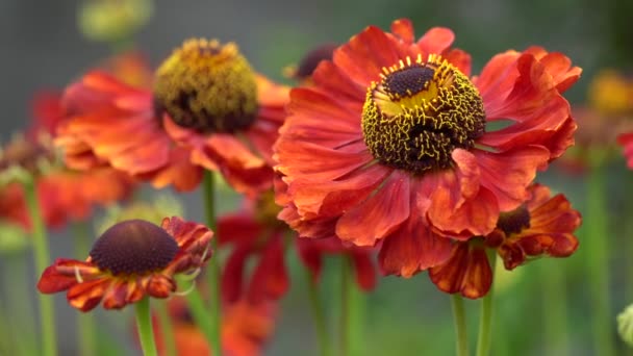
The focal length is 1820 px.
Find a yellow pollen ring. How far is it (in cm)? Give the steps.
Position in the image: (421, 115)
Endpoints: (364, 138), (477, 91)
Span in pixels = √((477 − 364)² + (138 − 91)²) = 122 px
Actual span ≈ 2.0 cm
Depth = focal length × actual span / span in pixels = 1820 × 2.0 / 122 = 29.8 cm
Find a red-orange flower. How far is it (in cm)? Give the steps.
Position in the image: (419, 141)
Endpoints: (283, 180), (577, 78)
Span in pixels = √((577 − 283)² + (180 − 78)²) = 311 px
Actual span ≈ 5.1 cm
Depth = focal length × actual span / span in pixels = 1820 × 5.1 / 311 = 29.8 cm
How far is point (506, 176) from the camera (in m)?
0.28
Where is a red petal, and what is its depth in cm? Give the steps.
Position in the image: (377, 212)
Endpoints: (344, 239), (409, 178)
Span in pixels = √((409 − 344)² + (239 − 178)²) = 89 px
Actual span ≈ 1.4 cm
Depth = focal length × actual span / span in pixels = 1820 × 1.4 / 89 = 28.6 cm
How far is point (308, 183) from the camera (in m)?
0.29
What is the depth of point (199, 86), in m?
0.36
